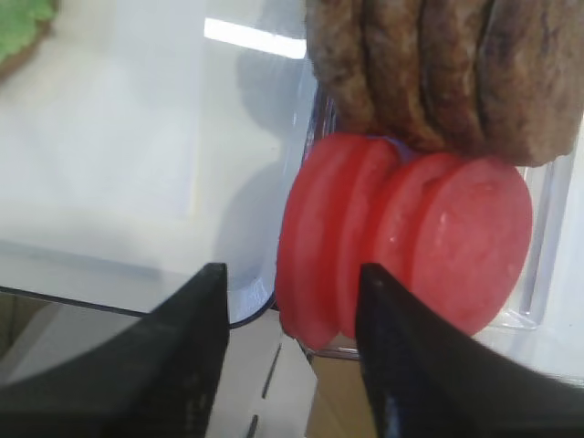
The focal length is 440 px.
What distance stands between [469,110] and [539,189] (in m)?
0.086

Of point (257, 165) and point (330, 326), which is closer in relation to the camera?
point (330, 326)

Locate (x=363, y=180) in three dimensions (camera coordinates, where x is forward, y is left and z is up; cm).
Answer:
(17.0, -2.6, 1.0)

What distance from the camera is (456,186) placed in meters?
0.186

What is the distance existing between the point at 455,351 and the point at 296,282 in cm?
8.3

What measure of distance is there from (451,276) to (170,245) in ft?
0.442

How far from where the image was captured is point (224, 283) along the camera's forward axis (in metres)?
0.113

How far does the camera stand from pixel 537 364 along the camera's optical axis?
0.234 metres

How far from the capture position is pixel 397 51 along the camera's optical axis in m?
0.153

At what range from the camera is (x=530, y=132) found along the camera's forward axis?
170 millimetres

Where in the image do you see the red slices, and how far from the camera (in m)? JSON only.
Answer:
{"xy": [411, 237], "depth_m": 0.179}

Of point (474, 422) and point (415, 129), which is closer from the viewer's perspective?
point (474, 422)

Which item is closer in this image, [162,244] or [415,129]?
[415,129]

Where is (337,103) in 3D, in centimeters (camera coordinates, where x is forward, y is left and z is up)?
(16.4, -1.6, 3.7)

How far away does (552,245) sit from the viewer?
227 millimetres

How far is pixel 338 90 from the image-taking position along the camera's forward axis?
0.158 meters

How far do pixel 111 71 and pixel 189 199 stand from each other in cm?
7.3

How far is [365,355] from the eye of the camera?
0.359ft
